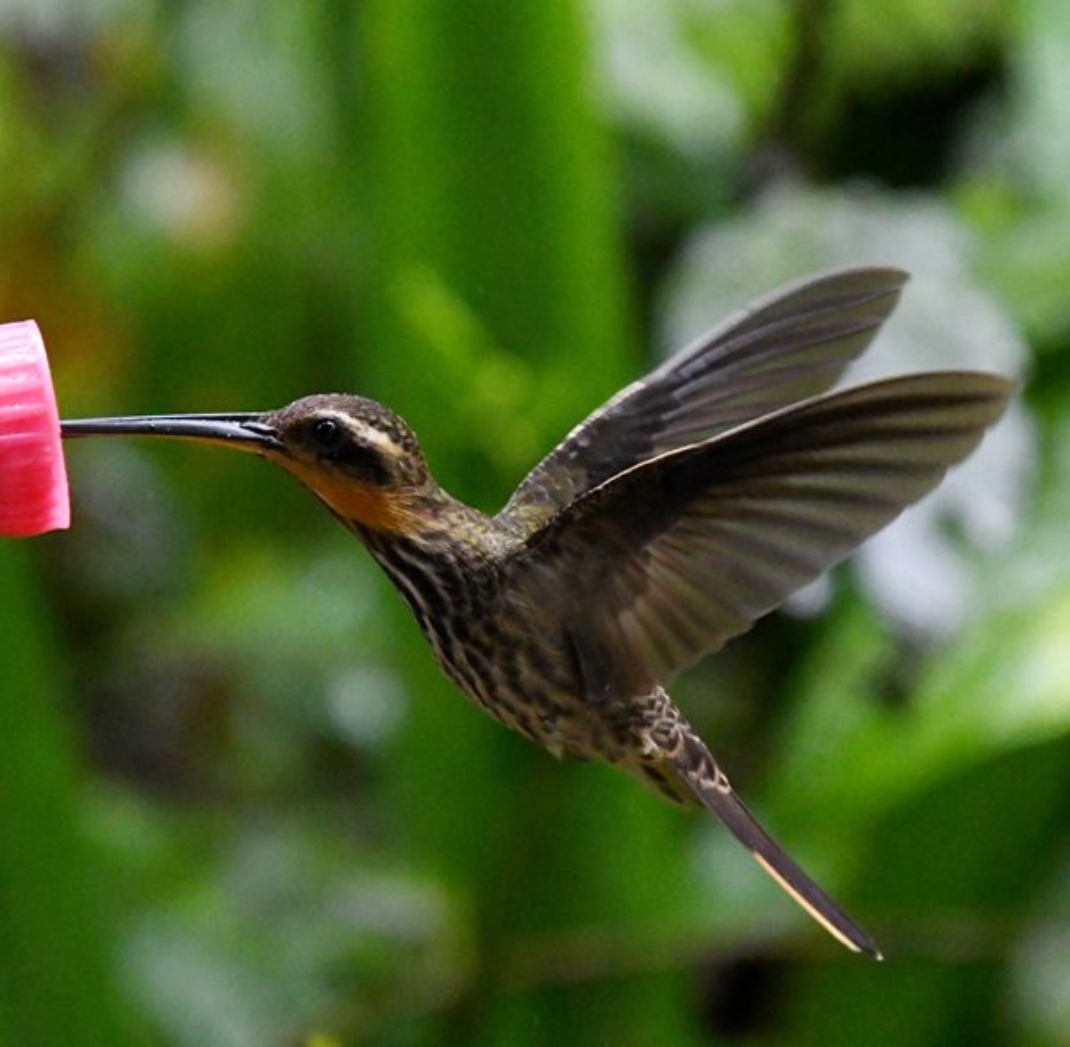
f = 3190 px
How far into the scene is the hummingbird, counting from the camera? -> 38.7 centimeters
